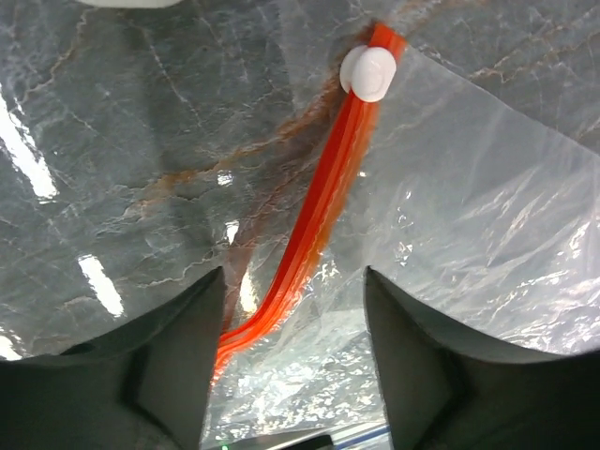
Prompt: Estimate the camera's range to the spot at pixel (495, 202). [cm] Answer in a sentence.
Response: It's about 19.0 cm away.

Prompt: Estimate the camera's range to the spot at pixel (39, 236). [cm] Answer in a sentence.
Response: It's about 12.4 cm away.

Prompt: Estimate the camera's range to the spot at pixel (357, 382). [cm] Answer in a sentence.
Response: It's about 28.9 cm away.

